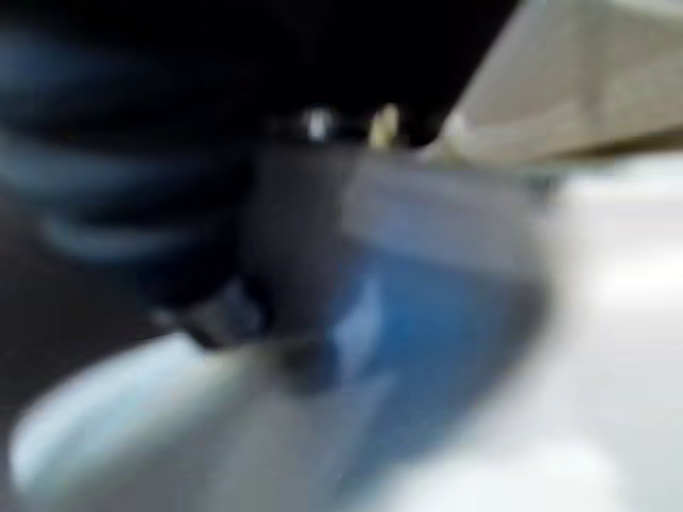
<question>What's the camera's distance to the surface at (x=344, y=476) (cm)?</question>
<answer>11.4</answer>
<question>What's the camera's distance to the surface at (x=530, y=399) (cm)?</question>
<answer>12.0</answer>
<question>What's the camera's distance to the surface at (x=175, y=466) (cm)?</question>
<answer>11.9</answer>
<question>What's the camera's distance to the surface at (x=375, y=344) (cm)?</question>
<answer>10.6</answer>
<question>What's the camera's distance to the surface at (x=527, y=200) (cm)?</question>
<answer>10.9</answer>
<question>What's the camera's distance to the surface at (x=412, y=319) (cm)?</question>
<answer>10.5</answer>
